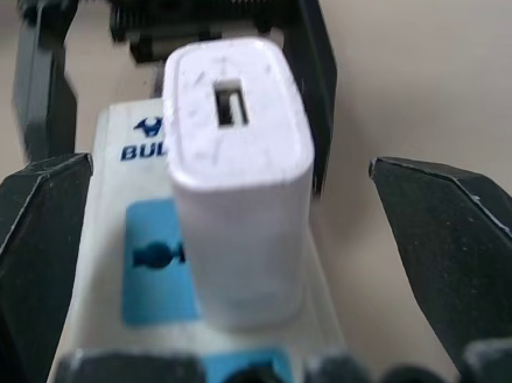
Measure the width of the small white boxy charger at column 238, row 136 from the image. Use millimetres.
22mm

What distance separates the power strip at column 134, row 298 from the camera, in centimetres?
9.9cm

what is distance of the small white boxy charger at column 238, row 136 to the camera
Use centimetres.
7.8cm

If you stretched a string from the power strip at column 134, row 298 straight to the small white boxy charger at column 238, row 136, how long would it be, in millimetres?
46mm

